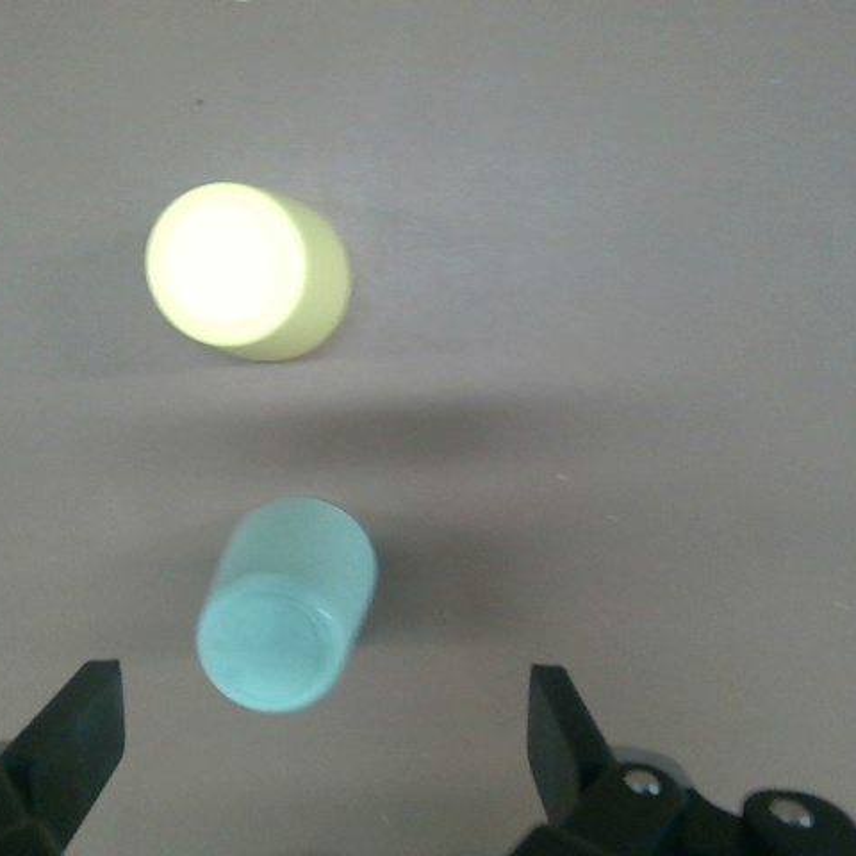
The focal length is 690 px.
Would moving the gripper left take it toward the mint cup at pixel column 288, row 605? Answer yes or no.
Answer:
Yes
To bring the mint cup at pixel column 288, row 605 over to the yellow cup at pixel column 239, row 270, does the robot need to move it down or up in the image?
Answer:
Up
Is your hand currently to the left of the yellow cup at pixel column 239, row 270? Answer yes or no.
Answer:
No
